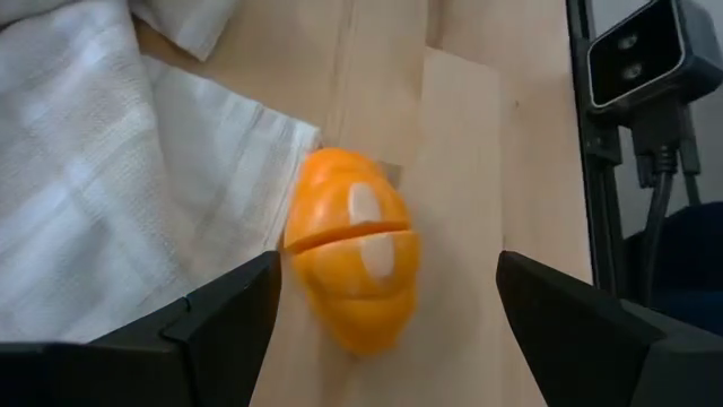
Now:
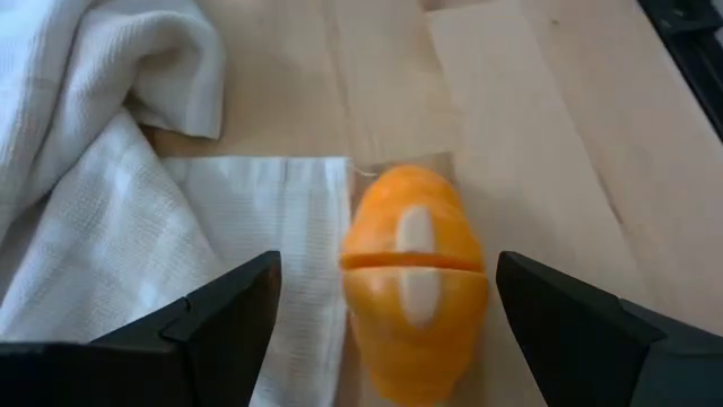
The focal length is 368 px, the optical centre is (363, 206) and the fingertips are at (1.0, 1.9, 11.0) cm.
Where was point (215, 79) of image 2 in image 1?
[224, 8]
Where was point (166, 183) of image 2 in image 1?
[139, 77]
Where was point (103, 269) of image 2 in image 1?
[33, 128]
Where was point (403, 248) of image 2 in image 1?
[356, 220]
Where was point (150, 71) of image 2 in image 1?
out of view
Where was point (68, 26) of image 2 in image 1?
out of view
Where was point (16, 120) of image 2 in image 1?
out of view
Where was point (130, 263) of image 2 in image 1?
[70, 134]
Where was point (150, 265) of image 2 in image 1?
[95, 144]
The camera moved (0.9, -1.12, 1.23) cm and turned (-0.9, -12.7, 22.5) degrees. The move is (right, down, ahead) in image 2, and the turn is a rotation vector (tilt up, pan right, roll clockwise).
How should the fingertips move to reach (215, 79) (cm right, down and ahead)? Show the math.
Same point in image 1: (224, 8)
Lens distortion: small
Corrected for the turn = (224, 8) rotated by (0.9, 12.7, -22.5) degrees = (248, 64)
Parallax in x = 248 − 215 = 33 px
Pixels from centre = 248 − 363 = -115 px
Depth = (focal length × move right − pixels from centre × move ahead) ÷ parallax = (368 × 0.9 − (-115) × 1.23) ÷ 33 = (331.2 − (-141.45)) ÷ 33 = 472.65 ÷ 33 = 14.3 cm
Right of the camera = (x − centre x) × depth ÷ focal length = (215 − 363) × 14.3 ÷ 368 = -5.8 cm
Down from the camera = (y − centre y) × depth ÷ focal length = (79 − 206) × 14.3 ÷ 368 = -4.9 cm
From the fingertips = (right, down, depth) − fingertips = (-5.8, -4.9, 14.3) − (1.0, 1.9, 11.0) = (-6.8, -6.8, 3.3) cm
Between the fingers? no
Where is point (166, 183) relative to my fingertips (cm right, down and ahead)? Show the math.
Same point in image 1: (139, 77)
Lens distortion: small
Corrected for the turn = (139, 77) rotated by (0.9, 12.7, -22.5) degrees = (208, 156)
Parallax in x = 208 − 166 = 42 px
Pixels from centre = 208 − 363 = -155 px
Depth = (focal length × move right − pixels from centre × move ahead) ÷ parallax = (368 × 0.9 − (-155) × 1.23) ÷ 42 = (331.2 − (-190.65)) ÷ 42 = 521.85 ÷ 42 = 12.4 cm
Right of the camera = (x − centre x) × depth ÷ focal length = (166 − 363) × 12.4 ÷ 368 = -6.6 cm
Down from the camera = (y − centre y) × depth ÷ focal length = (183 − 206) × 12.4 ÷ 368 = -0.8 cm
From the fingertips = (right, down, depth) − fingertips = (-6.6, -0.8, 12.4) − (1.0, 1.9, 11.0) = (-7.6, -2.7, 1.4) cm
Between the fingers? no
